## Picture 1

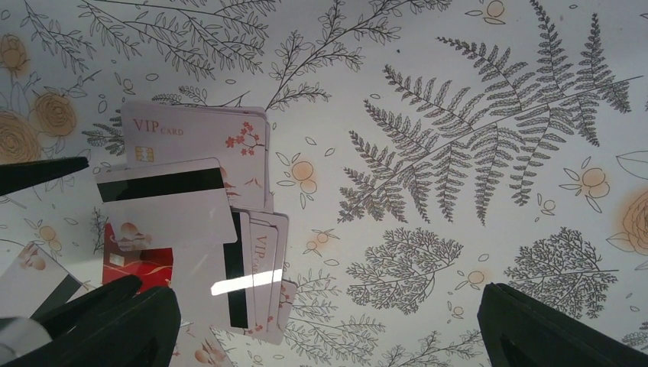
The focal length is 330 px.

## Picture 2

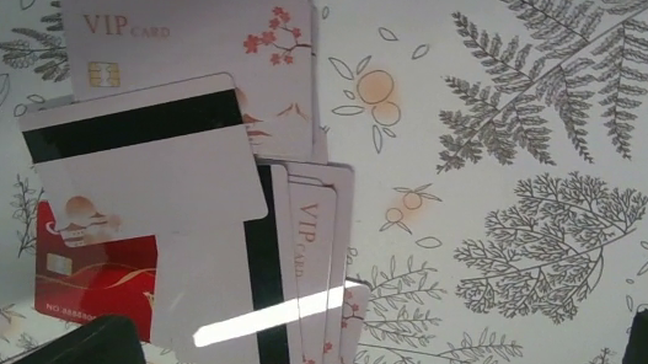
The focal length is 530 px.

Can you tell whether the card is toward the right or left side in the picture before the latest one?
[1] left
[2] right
[1]

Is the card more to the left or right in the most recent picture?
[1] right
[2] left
[2]

